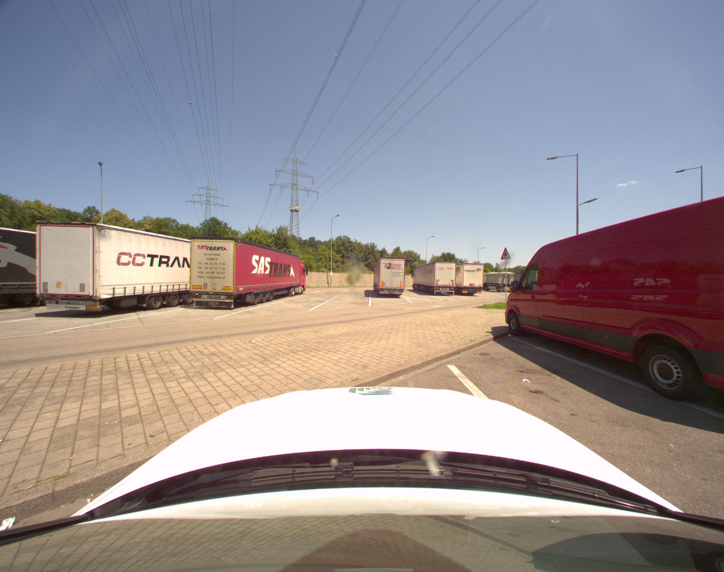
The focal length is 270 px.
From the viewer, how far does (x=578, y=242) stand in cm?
541

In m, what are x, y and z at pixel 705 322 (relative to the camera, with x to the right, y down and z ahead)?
(3.92, 0.44, 3.13)

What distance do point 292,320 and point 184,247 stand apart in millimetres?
10303

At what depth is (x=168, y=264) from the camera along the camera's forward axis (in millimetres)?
15329

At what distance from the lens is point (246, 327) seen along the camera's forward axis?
954 centimetres

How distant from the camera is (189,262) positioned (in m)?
17.1

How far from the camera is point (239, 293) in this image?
1570cm

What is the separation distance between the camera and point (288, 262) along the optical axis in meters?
24.7

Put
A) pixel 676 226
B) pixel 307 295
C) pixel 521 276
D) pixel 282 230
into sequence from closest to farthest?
pixel 676 226, pixel 521 276, pixel 307 295, pixel 282 230

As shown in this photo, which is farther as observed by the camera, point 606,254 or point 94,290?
point 94,290

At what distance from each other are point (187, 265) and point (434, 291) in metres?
24.6

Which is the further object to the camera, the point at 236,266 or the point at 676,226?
the point at 236,266

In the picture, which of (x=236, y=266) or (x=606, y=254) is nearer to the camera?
(x=606, y=254)

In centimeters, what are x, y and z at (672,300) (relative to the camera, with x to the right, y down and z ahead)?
(396, 21, 351)

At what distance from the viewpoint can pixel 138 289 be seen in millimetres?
13506

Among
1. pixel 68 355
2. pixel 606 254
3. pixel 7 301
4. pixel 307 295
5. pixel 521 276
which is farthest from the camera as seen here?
pixel 307 295

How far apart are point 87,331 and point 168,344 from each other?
4948mm

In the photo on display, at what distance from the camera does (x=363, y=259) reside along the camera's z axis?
59118 millimetres

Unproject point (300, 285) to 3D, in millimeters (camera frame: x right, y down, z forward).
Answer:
(-7025, 107, 28544)

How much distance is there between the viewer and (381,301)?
2300 centimetres

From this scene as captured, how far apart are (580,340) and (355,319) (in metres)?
7.58

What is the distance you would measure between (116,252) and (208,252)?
3765 mm

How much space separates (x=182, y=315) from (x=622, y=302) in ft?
51.9
